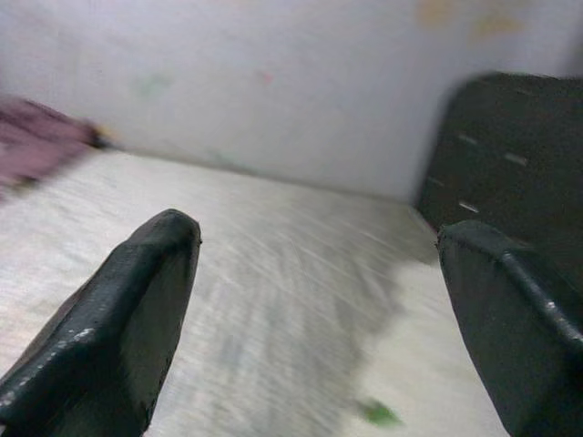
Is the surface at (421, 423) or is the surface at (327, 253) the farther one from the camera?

The surface at (327, 253).

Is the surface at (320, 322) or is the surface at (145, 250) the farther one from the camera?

The surface at (320, 322).

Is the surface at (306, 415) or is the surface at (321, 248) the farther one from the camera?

The surface at (321, 248).

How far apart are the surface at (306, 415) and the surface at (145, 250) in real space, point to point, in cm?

58.4 cm.

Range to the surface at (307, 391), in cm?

61.0 cm.

